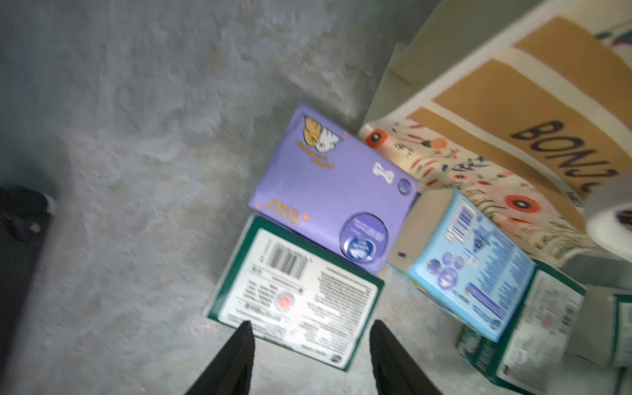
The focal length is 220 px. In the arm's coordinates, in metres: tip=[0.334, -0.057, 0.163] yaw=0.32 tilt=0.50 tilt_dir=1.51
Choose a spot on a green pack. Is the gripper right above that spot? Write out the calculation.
Green pack: pixel (290, 287)
Where the gripper would land: (289, 263)
Error right in the picture ≈ 0.000 m
Error up in the picture ≈ -0.019 m
Picture right, in the arm's axes = (cos(yaw), sin(yaw)) = (cos(0.32), sin(0.32)) = (0.949, 0.315)
Picture up, in the arm's axes = (-sin(yaw), cos(yaw)) = (-0.315, 0.949)
Move = error right × picture right + error up × picture up = 0.000 × (0.949, 0.315) + (-0.019) × (-0.315, 0.949) = (0.006, -0.018) m
Goal = tip + move = (0.334, -0.057) + (0.006, -0.018) = (0.340, -0.075) m
Length of the move = √(0.006² + (-0.018)²) = 0.019 m
Lined up (within 0.02 m)? 0.019 < 0.02, so yes
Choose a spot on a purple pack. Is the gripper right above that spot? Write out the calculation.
Purple pack: pixel (330, 188)
Where the gripper would land: (289, 263)
Error right in the picture ≈ 0.036 m
Error up in the picture ≈ 0.060 m
Picture right, in the arm's axes = (cos(yaw), sin(yaw)) = (cos(0.32), sin(0.32)) = (0.949, 0.315)
Picture up, in the arm's axes = (-sin(yaw), cos(yaw)) = (-0.315, 0.949)
Move = error right × picture right + error up × picture up = 0.036 × (0.949, 0.315) + 0.060 × (-0.315, 0.949) = (0.015, 0.068) m
Goal = tip + move = (0.334, -0.057) + (0.015, 0.068) = (0.349, 0.011) m
Length of the move = √(0.015² + 0.068²) = 0.070 m
Lined up (within 0.02 m)? 0.070 ≥ 0.02, so no
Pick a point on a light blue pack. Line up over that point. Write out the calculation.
Light blue pack: pixel (453, 252)
Where the gripper would land: (289, 263)
Error right in the picture ≈ 0.163 m
Error up in the picture ≈ 0.000 m
Picture right, in the arm's axes = (cos(yaw), sin(yaw)) = (cos(0.32), sin(0.32)) = (0.949, 0.315)
Picture up, in the arm's axes = (-sin(yaw), cos(yaw)) = (-0.315, 0.949)
Move = error right × picture right + error up × picture up = 0.163 × (0.949, 0.315) + 0.000 × (-0.315, 0.949) = (0.155, 0.051) m
Goal = tip + move = (0.334, -0.057) + (0.155, 0.051) = (0.489, -0.006) m
Length of the move = √(0.155² + 0.051²) = 0.163 m
Lined up before moving (within 0.02 m)? 0.163 ≥ 0.02, so no
